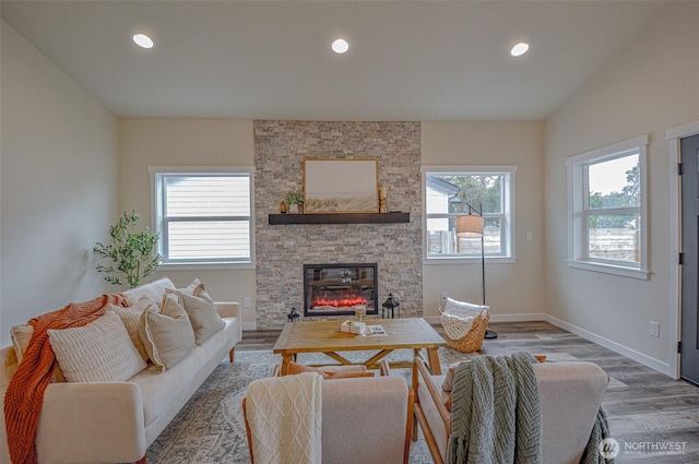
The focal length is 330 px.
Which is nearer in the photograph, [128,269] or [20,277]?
[20,277]

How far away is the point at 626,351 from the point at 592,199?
1.68 metres

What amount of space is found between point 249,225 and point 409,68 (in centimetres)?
268

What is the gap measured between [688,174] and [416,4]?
265cm

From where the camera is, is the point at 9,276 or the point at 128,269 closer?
the point at 9,276

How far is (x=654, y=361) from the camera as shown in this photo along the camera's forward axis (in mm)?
2975

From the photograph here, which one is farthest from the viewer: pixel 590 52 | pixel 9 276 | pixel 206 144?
pixel 206 144

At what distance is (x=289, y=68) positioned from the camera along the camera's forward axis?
3420 mm

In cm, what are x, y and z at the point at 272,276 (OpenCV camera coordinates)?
(-100, 58, 431)

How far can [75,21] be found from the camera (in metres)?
2.79

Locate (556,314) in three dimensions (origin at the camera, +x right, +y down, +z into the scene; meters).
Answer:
(2.70, 1.08, 4.32)

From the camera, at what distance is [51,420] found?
1.60 meters

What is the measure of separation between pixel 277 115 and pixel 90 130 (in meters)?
2.05

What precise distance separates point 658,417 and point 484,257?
2440mm

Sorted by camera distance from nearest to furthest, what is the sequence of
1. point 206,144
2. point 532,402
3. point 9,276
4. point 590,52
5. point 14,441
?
point 532,402 < point 14,441 < point 9,276 < point 590,52 < point 206,144

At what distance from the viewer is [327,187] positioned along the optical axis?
429 cm

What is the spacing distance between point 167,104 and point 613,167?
16.6 feet

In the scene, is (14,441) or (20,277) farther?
(20,277)

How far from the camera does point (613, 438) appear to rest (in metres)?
2.04

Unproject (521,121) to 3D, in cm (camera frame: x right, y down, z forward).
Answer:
(232, -149, 446)

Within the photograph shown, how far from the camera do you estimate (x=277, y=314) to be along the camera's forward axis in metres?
4.31

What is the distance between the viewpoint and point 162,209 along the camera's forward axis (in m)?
4.33

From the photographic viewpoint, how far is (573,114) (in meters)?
3.94
